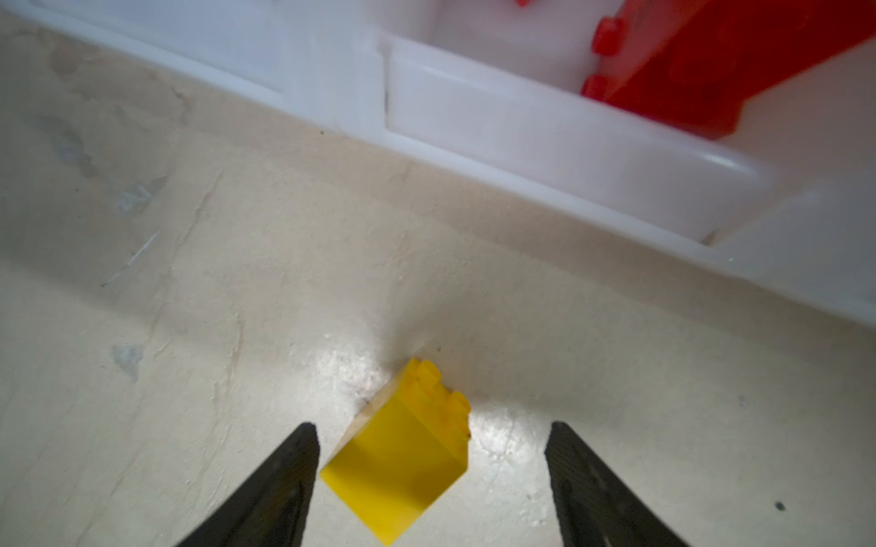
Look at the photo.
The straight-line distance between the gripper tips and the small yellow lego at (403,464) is 1.4 cm.
